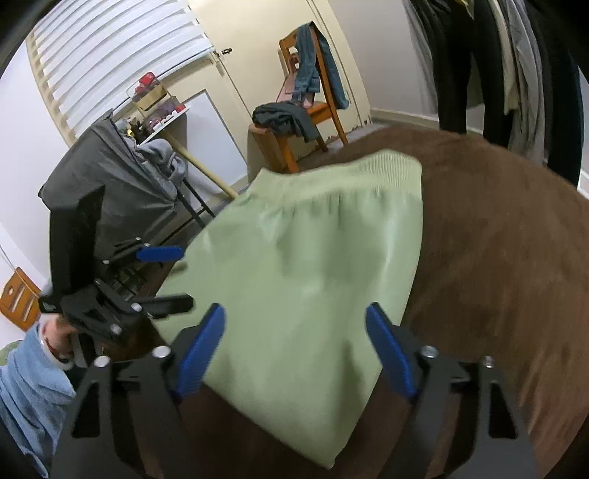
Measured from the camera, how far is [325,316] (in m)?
0.185

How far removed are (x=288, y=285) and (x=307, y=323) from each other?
0.147ft

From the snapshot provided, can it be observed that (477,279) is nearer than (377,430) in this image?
No

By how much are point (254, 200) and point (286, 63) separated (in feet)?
4.227

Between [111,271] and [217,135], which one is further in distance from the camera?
[217,135]

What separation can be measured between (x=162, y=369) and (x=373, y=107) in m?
1.927

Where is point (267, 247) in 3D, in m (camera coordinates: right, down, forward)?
(-0.029, 0.003, 0.257)

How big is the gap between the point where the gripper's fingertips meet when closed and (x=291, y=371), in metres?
0.072

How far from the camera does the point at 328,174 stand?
0.300 metres

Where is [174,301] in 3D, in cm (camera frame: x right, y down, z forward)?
(-9.9, 4.7, 16.5)

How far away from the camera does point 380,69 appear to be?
113.1 centimetres

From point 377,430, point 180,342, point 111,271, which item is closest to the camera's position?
point 180,342

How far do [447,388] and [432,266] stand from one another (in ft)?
0.608

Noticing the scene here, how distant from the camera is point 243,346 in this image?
0.187 m

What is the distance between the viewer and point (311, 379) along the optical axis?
15.3 cm

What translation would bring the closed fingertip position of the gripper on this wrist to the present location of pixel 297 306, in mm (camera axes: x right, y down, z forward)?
(2, 19, 70)

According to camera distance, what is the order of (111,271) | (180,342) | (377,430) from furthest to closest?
(111,271), (377,430), (180,342)

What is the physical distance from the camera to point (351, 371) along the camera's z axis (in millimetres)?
147

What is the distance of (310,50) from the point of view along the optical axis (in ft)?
2.543

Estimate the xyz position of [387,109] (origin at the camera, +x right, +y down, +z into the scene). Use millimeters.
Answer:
(701, -1002, 1366)

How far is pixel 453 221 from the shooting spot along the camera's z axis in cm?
22.4

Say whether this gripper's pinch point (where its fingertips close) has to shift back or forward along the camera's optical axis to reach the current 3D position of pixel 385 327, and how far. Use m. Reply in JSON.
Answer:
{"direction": "back", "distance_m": 0.034}

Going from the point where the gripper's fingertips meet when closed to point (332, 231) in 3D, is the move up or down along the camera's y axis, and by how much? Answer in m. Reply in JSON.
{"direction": "up", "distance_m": 0.051}

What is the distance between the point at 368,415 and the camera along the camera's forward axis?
145 mm

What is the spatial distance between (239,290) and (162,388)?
0.572 ft

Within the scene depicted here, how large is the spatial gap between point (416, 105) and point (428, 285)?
1.481 metres

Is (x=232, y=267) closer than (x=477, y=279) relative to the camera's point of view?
No
